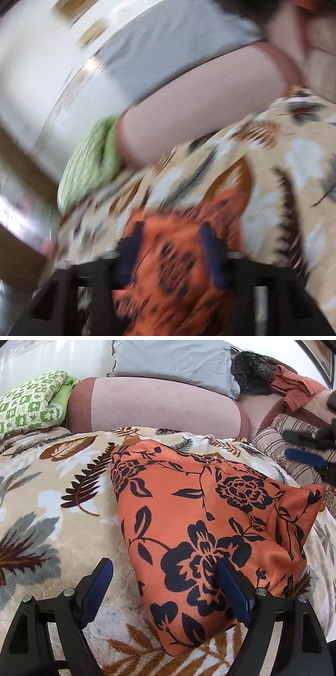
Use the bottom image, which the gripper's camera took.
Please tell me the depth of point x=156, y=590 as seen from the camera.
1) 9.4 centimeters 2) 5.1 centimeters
1
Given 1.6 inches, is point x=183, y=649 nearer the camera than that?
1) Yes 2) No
2
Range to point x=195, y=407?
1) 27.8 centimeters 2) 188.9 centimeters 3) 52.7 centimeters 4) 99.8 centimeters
3
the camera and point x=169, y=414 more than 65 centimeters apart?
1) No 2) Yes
1
